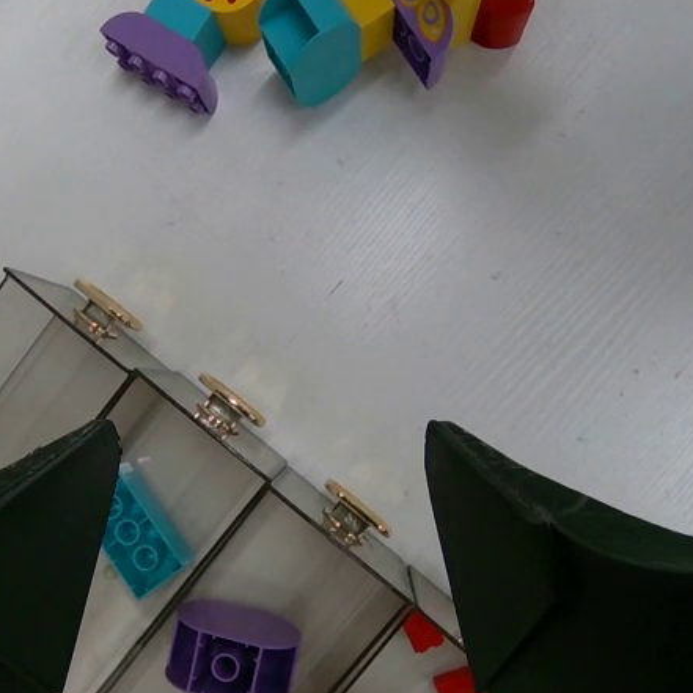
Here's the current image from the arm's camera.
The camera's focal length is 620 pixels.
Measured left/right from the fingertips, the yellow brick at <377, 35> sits 5 cm to the right.
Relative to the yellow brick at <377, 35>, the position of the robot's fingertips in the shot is lower.
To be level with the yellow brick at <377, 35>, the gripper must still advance 24 cm.
